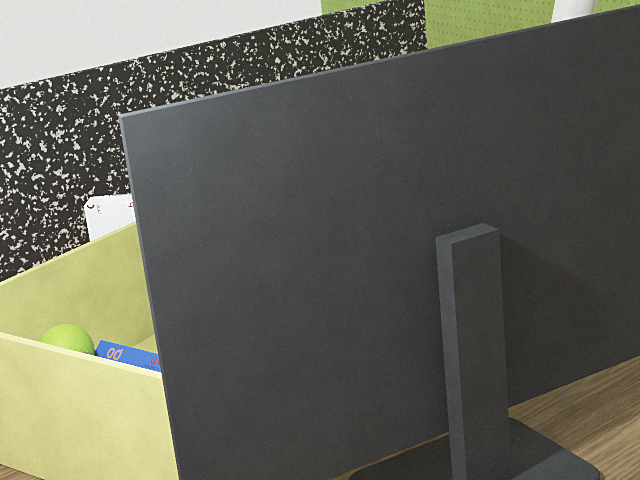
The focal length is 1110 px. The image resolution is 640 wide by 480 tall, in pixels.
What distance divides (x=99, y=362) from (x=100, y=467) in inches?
5.15

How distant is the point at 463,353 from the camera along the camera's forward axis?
1.053 m

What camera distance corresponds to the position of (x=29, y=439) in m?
1.228

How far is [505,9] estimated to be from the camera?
4786 millimetres

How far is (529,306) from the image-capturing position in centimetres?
111.6

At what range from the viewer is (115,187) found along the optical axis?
202.2 cm

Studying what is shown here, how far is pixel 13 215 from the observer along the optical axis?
1901 mm

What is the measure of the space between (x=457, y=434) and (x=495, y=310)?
13.1 cm

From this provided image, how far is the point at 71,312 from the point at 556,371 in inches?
25.17

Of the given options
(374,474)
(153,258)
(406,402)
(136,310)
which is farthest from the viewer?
(136,310)

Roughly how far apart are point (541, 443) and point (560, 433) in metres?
0.045

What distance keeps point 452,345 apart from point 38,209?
3.544 ft

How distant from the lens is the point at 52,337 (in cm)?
123.6

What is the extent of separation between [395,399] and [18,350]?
1.356ft

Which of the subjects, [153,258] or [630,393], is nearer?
[153,258]

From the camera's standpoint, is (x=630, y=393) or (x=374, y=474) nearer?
(x=374, y=474)

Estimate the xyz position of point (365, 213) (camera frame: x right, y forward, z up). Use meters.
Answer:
(0.041, 0.990, 0.024)

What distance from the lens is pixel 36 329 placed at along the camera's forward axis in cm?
140.0

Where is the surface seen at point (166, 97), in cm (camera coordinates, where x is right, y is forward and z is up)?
(-28.4, 205.6, 26.4)

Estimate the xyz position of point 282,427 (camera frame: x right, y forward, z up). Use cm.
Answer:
(-3.4, 100.3, -16.9)

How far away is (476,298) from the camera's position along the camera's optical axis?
1.044 meters

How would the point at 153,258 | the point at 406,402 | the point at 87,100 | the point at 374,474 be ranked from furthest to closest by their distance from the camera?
the point at 87,100 → the point at 374,474 → the point at 406,402 → the point at 153,258
